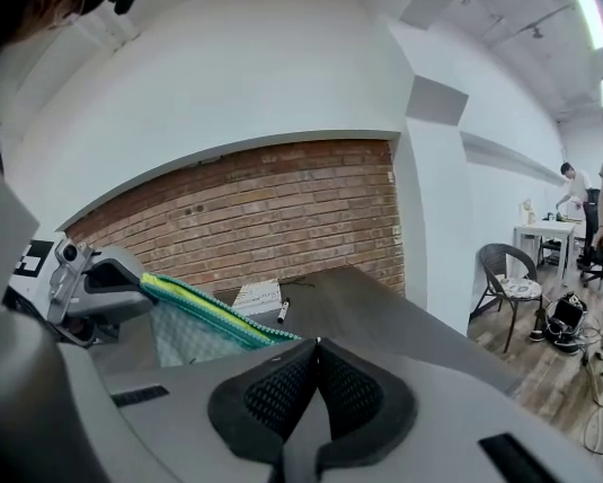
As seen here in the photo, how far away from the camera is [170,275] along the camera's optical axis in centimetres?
84.8

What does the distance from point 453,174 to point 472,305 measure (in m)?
1.151

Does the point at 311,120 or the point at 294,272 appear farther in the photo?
the point at 294,272

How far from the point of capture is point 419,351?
236 millimetres

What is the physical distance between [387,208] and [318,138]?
0.524m

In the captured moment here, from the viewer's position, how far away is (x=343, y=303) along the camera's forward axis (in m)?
0.502

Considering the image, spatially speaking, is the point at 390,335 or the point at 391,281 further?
the point at 391,281

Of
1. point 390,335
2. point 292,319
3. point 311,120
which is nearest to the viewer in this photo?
point 390,335

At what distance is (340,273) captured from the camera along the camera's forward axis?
79.0 centimetres

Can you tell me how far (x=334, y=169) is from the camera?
33.69 inches

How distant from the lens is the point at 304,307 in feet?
1.740

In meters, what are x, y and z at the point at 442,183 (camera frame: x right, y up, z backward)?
(0.711, 0.315, -0.687)

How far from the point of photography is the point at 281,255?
873 millimetres

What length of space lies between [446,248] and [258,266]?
1006mm

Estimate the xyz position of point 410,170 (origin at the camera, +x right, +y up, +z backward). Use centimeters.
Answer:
(53.8, 36.5, -72.5)

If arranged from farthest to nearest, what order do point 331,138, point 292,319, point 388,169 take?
point 388,169
point 331,138
point 292,319

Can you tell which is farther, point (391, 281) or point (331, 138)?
point (391, 281)

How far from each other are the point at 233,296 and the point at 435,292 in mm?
1046

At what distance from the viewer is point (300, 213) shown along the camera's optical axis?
864 millimetres

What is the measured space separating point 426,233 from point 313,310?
2.179 ft

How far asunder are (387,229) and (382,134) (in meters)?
0.516

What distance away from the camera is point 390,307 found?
0.412 m

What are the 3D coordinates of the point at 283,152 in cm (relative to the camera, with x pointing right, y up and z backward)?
(-9.8, 45.6, -83.6)
